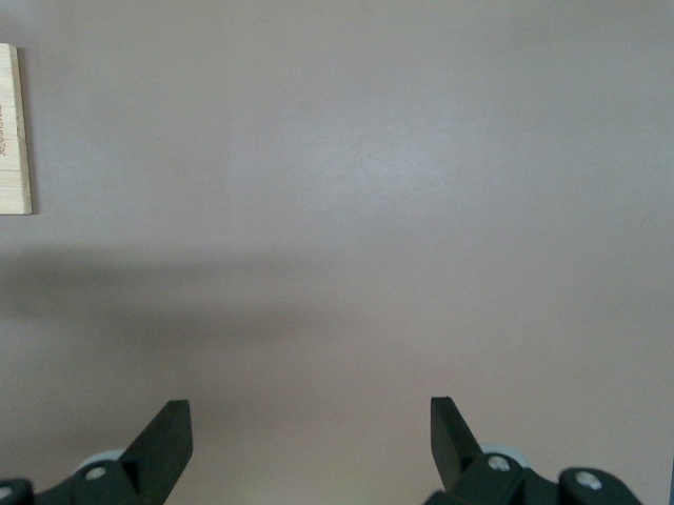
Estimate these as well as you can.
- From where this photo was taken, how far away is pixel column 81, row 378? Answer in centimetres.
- ~64.8 cm.
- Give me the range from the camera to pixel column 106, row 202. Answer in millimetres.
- ~614 mm.
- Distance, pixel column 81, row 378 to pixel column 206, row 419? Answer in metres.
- ~0.210 m.
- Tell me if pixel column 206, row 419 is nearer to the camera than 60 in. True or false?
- True.
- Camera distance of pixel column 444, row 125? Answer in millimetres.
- ~622 mm.
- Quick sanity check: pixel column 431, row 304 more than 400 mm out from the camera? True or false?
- True.
